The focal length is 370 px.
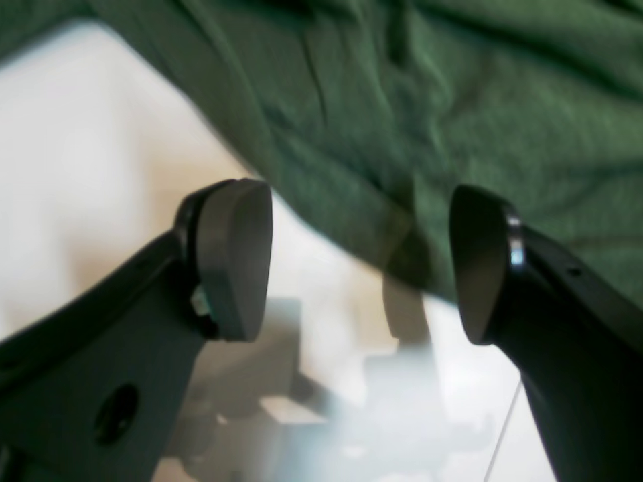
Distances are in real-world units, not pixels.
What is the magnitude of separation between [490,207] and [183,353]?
0.256 ft

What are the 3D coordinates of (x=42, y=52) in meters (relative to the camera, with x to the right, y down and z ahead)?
(-0.103, -0.070, 0.146)

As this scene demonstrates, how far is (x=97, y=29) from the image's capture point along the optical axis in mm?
145

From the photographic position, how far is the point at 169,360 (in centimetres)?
8.0

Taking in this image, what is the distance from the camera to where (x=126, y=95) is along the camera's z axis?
5.77 inches

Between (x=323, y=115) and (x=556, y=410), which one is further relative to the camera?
(x=323, y=115)

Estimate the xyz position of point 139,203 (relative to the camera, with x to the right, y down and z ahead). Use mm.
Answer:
(-69, -15, 148)

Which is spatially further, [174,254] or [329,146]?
[329,146]

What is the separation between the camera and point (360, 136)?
143 mm

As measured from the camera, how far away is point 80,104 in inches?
5.77

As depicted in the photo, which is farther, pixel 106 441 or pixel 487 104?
pixel 487 104

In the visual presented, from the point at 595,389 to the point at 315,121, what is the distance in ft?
0.405

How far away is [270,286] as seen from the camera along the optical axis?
150 mm

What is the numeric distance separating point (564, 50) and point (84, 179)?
20.0cm

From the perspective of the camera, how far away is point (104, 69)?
146 mm

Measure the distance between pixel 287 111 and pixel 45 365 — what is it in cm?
11.6

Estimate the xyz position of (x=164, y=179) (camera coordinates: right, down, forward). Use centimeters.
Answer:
(-6.0, -2.4, 14.8)

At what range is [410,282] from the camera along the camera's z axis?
15.0 cm

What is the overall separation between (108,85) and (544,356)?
168mm

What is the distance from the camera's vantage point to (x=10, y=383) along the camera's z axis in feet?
0.165

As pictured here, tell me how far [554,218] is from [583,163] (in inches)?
0.98
